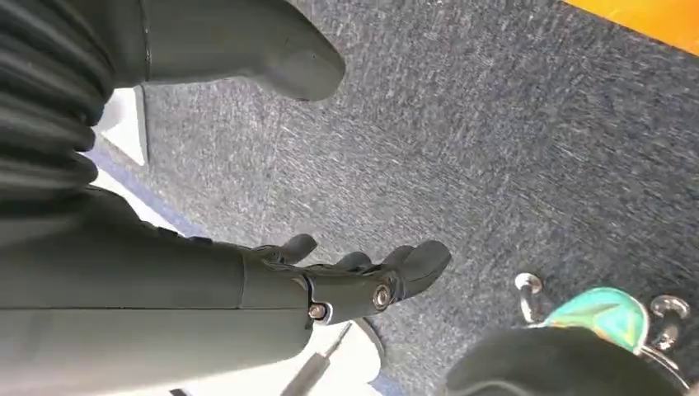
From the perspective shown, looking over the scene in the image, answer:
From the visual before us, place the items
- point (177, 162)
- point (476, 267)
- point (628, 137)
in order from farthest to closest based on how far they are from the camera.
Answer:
point (177, 162) → point (476, 267) → point (628, 137)

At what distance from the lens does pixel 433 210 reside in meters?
0.661

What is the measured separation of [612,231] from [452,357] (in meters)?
0.463

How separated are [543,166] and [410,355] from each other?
23.26 inches

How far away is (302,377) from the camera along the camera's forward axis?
0.842 metres

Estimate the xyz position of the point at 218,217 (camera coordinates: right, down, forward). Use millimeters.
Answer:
(-386, 49, 1041)

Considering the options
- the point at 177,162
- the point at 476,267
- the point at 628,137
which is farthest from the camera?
the point at 177,162

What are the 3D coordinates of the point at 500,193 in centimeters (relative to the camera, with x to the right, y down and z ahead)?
(24.5, -1.1, 58.0)

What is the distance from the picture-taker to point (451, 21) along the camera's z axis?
0.498m

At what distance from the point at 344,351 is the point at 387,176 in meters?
0.577

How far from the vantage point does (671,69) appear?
1.337ft

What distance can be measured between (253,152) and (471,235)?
514 millimetres

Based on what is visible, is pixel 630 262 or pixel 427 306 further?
pixel 427 306

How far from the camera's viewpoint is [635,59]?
41.9 centimetres

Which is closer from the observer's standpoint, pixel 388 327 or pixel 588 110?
pixel 588 110

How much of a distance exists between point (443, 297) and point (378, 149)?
0.343 metres

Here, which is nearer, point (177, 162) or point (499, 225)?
point (499, 225)

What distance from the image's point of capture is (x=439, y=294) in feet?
2.460

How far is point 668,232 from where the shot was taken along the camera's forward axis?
484mm

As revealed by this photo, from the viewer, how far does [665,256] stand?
50.0 cm

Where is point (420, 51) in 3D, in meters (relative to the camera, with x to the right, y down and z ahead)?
(0.107, -0.225, 0.538)

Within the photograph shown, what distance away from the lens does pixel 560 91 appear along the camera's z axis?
47.1 centimetres

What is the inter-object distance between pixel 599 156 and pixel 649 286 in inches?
8.80
